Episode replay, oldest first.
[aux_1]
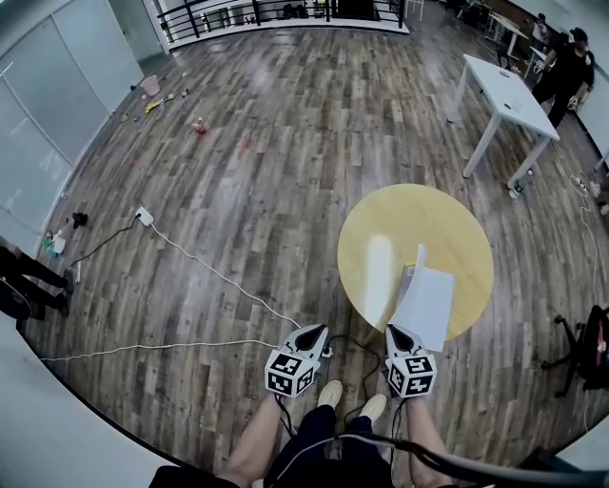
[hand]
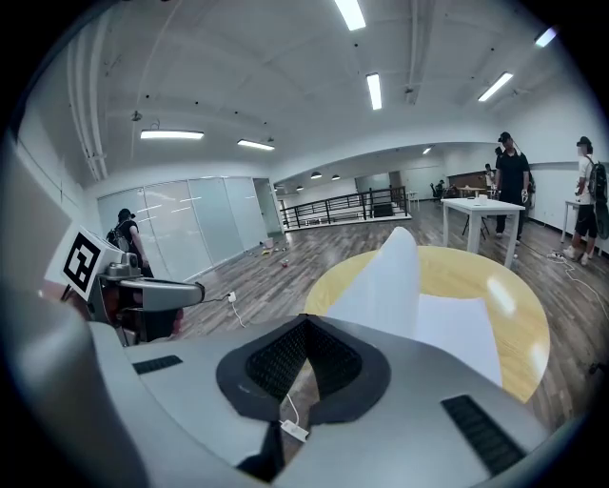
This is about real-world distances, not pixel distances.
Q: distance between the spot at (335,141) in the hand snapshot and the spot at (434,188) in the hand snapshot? About 4.56 m.
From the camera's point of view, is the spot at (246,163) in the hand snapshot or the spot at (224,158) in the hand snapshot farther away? It's the spot at (246,163) in the hand snapshot.
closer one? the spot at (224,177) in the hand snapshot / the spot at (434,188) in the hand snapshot That's the spot at (224,177) in the hand snapshot.
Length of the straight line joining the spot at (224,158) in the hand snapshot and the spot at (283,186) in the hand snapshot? It comes to 3.14 m.
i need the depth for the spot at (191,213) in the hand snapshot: The camera is 2.94 m from the spot at (191,213) in the hand snapshot.
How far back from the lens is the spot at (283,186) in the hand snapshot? Looks like 6.36 m.
